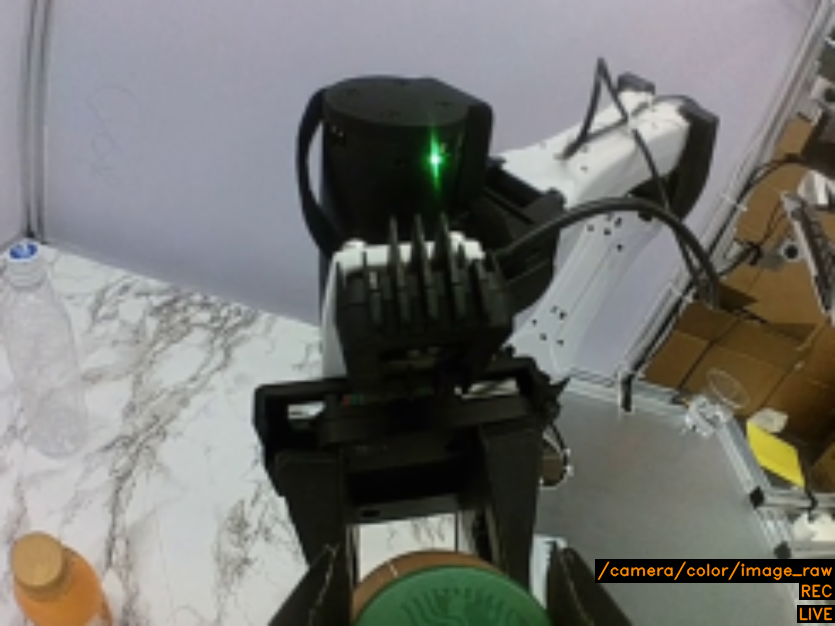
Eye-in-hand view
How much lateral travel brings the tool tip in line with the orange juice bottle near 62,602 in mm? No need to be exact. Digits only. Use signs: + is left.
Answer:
241
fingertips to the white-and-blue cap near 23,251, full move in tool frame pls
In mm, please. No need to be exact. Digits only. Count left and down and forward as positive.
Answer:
(317, -5, 219)
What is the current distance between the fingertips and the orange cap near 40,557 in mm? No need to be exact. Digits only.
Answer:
293
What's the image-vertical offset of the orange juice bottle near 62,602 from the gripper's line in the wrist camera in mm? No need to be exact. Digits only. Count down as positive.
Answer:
172
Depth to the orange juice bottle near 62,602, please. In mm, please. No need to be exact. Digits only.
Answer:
221
